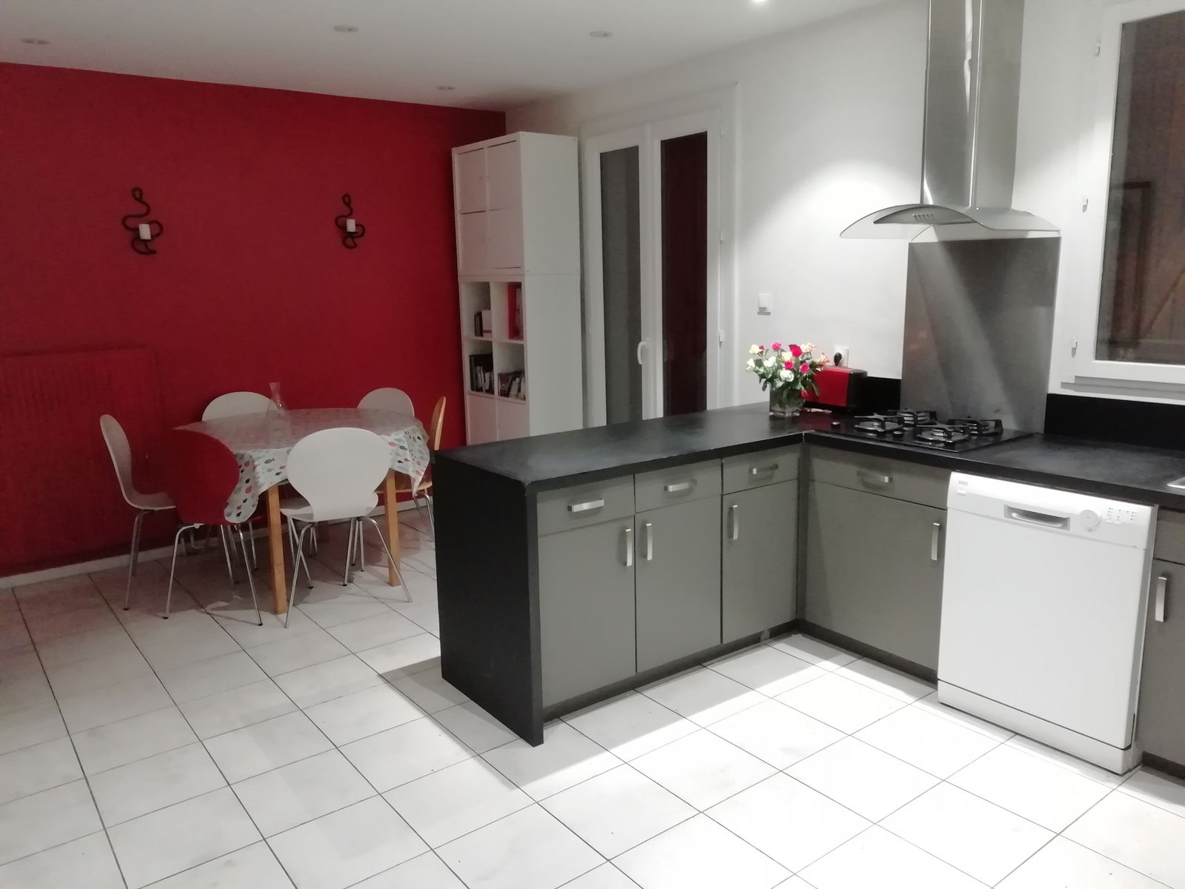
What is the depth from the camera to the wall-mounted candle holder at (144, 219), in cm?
460.2
